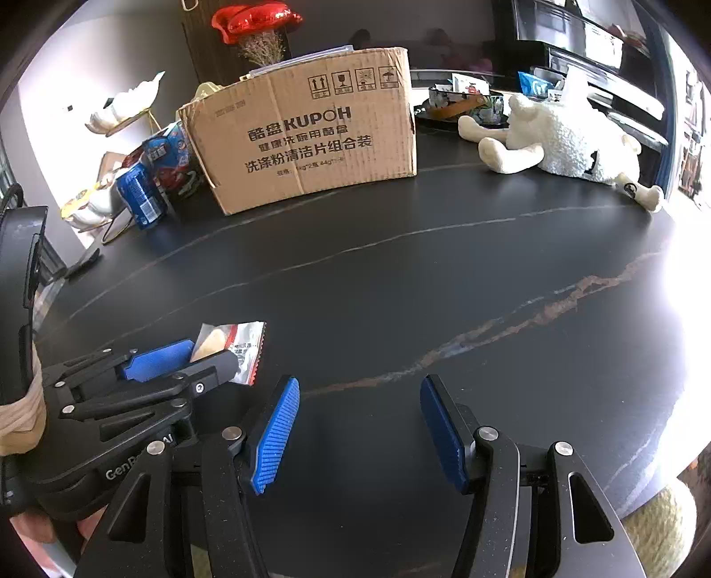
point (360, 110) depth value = 21.6 cm
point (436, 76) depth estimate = 112.6 cm
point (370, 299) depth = 18.2 cm
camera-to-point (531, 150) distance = 24.8 cm
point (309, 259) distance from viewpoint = 21.7 cm
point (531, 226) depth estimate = 20.7 cm
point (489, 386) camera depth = 13.3 cm
